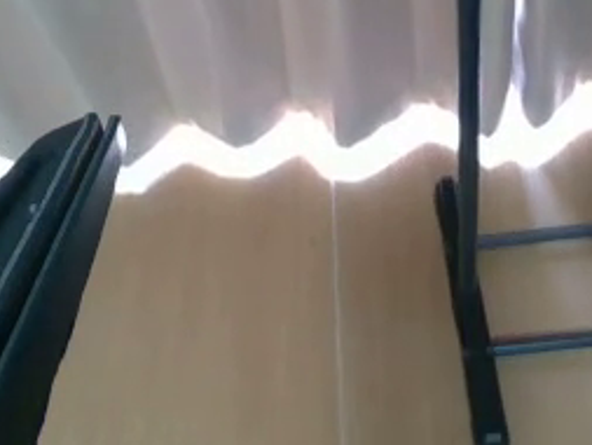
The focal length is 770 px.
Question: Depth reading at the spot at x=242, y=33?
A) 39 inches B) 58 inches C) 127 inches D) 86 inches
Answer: A) 39 inches

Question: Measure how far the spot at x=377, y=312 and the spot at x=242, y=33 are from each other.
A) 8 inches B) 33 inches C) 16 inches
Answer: C) 16 inches

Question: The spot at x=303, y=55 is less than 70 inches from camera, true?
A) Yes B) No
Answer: A) Yes

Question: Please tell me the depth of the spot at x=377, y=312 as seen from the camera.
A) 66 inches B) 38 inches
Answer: B) 38 inches

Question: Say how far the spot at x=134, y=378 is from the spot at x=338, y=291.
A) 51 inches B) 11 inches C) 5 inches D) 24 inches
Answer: B) 11 inches

